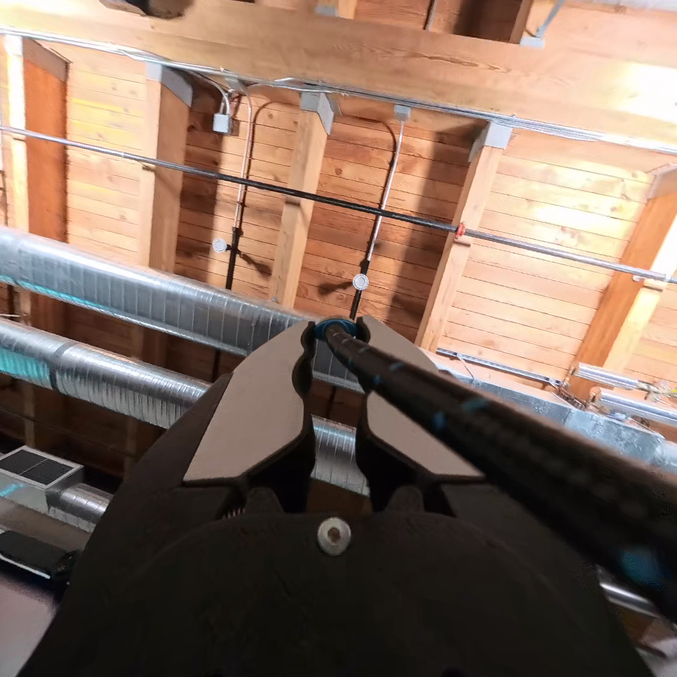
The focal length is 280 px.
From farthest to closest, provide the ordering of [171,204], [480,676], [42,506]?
[42,506], [171,204], [480,676]

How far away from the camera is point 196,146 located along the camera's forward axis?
2.470m

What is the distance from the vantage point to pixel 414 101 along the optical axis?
182.2 cm

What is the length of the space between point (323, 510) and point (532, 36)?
3.935 metres

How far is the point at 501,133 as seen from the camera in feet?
5.959

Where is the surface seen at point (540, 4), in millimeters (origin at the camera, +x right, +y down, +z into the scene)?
(1136, -1884, 1601)

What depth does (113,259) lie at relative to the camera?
2.217m

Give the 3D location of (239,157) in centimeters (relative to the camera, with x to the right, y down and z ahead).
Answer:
(-84.5, -154.4, 242.7)

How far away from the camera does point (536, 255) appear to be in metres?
2.195

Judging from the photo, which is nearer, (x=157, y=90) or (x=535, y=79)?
(x=535, y=79)

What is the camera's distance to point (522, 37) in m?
1.638

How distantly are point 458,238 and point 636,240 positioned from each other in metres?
1.274

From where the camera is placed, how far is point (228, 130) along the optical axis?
2331 mm

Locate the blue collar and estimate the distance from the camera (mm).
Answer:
(320, 329), 122 mm

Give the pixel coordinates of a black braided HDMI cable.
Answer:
(457, 414)

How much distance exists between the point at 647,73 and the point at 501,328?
1564mm

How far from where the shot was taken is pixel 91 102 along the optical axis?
8.366 feet

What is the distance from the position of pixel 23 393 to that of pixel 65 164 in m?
2.651

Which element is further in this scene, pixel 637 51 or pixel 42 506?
pixel 42 506
